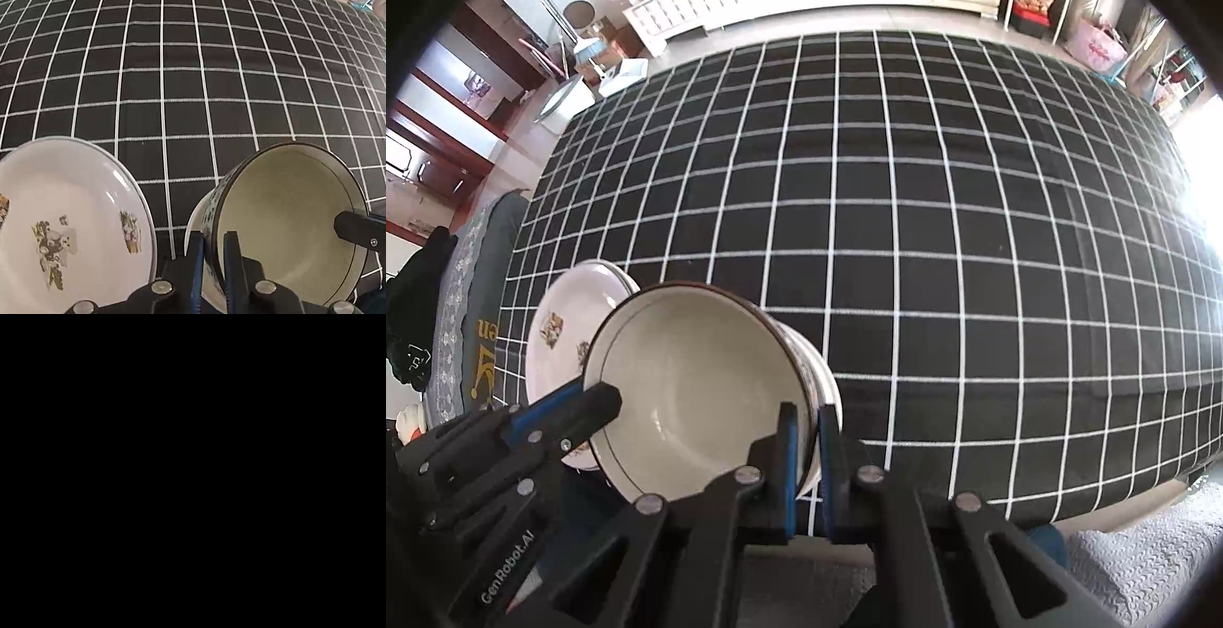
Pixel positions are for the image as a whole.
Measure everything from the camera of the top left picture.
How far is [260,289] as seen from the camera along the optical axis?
0.073m

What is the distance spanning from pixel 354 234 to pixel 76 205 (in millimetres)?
221

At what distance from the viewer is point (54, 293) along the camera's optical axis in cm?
17.1

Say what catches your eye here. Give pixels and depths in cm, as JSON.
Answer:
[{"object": "white grid", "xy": [188, 68], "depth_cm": 28.5}, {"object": "cream bowl", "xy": [286, 220], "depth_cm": 16.4}, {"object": "white plate", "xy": [59, 229], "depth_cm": 19.2}]

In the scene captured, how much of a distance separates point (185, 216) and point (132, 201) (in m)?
0.049

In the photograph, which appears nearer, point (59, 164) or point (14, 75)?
point (59, 164)

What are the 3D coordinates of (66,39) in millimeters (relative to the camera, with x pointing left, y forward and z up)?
(170, 282, 156)

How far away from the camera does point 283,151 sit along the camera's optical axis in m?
0.159

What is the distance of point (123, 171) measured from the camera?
0.666ft

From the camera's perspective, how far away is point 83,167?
0.657ft

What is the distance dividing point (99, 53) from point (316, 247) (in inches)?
12.00

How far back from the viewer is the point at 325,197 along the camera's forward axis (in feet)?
0.538

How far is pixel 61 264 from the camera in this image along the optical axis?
0.182m

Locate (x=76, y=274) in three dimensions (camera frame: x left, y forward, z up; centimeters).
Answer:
(10.0, 18.1, -9.6)

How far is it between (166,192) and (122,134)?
0.072 metres

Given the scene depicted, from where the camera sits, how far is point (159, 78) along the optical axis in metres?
0.274

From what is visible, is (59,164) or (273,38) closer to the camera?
(59,164)

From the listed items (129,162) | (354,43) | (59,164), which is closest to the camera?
(59,164)
